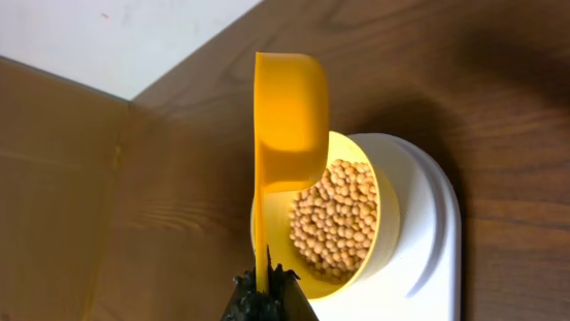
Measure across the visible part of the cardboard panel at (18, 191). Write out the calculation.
Actual span ≈ 59.2 cm
Opposite edges: (8, 318), (29, 68)
Apparent span = √((29 - 8)² + (318 - 68)²) = 251 px
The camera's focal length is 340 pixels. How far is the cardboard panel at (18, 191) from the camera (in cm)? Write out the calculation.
Distance from the camera = focal length · actual span / apparent span = 340 · 59.2 / 251 = 80.2 cm
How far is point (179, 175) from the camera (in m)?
0.594
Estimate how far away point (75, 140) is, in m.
0.865
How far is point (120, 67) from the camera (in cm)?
76.3
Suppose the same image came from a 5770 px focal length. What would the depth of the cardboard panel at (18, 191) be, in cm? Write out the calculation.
Distance from the camera = focal length · actual span / apparent span = 5770 · 59.2 / 251 = 1360.9 cm
